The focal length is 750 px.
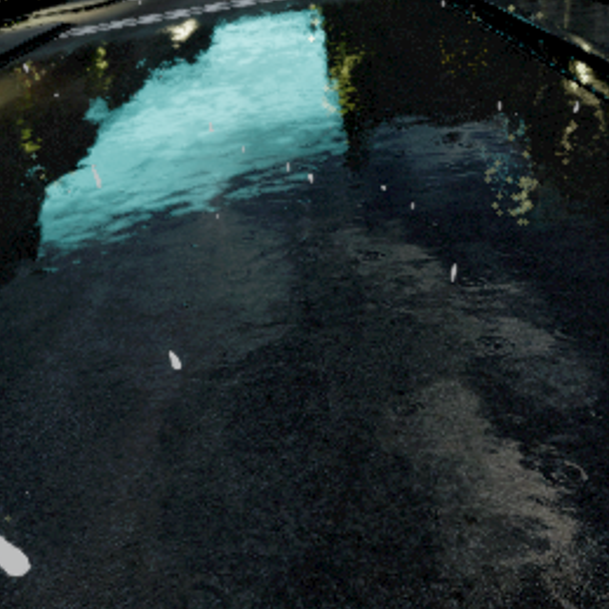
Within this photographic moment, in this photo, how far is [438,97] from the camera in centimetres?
1301

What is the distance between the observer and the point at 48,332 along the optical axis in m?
6.81

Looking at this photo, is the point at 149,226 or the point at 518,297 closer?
the point at 518,297

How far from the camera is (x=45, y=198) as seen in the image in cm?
1061

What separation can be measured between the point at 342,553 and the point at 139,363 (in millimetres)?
2656

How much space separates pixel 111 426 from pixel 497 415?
264cm

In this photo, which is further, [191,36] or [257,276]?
[191,36]

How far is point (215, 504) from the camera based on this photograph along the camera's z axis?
4606mm

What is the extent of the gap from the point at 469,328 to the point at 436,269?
1124mm

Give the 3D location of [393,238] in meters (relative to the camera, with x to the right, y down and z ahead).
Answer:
(0.84, -0.67, 8.02)

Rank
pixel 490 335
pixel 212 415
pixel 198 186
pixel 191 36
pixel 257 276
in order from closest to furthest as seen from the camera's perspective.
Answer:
pixel 212 415, pixel 490 335, pixel 257 276, pixel 198 186, pixel 191 36

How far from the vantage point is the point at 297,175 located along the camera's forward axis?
10.2 metres

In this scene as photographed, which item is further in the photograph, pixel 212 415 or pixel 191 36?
pixel 191 36

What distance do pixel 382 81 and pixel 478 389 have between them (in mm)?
10321

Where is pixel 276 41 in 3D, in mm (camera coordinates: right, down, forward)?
(-905, -7260, 21040)

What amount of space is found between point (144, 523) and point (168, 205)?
5.92 metres

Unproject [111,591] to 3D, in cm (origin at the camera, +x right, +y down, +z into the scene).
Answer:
(-107, 158, 401)

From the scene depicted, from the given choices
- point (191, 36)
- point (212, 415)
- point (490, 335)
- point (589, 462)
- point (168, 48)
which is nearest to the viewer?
point (589, 462)

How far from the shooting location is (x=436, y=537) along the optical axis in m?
4.31

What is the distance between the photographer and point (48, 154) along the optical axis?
513 inches

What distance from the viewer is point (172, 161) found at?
11584 mm

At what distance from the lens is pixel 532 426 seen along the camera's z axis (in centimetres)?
513

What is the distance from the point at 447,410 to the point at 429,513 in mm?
1017
